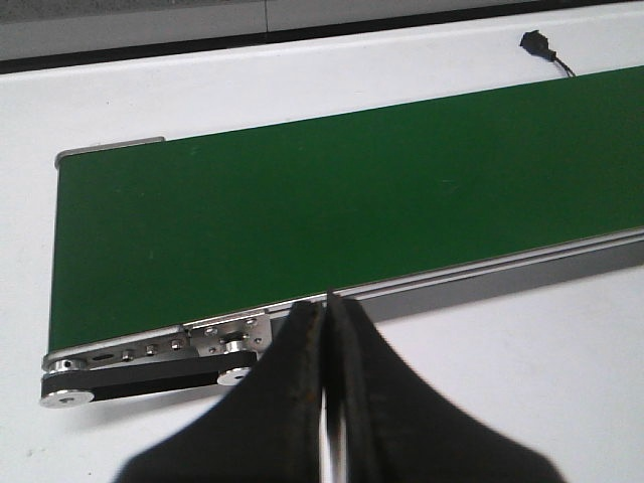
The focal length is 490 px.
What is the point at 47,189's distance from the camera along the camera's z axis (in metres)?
0.432

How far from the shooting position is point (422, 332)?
0.372 m

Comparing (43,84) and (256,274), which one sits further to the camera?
(43,84)

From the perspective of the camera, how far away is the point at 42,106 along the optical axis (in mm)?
486

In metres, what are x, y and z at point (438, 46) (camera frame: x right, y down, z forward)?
(0.128, -0.192, 0.552)

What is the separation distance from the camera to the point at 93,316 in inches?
11.72

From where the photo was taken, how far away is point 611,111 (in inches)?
15.84

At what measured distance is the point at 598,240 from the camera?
1.129ft

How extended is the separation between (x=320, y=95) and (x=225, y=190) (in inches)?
7.83

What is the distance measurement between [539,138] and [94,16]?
43.0cm

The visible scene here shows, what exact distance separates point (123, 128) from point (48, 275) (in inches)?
6.19

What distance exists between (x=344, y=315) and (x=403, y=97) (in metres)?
0.433

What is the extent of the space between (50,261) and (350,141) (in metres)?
0.256

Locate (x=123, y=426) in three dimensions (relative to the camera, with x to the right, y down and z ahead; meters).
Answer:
(-0.133, 0.138, 0.331)

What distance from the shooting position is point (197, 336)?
0.306 metres

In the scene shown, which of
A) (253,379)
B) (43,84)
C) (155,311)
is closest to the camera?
(253,379)

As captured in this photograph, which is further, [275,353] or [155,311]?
[155,311]

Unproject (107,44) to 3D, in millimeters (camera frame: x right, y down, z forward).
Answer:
(-225, -182, 518)

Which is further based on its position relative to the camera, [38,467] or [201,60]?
[201,60]

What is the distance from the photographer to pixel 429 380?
13.81 inches

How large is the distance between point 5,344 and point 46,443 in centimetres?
8.1

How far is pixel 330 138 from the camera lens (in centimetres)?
38.1

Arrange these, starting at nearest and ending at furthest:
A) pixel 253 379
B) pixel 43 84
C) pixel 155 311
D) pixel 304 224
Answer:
pixel 253 379
pixel 155 311
pixel 304 224
pixel 43 84
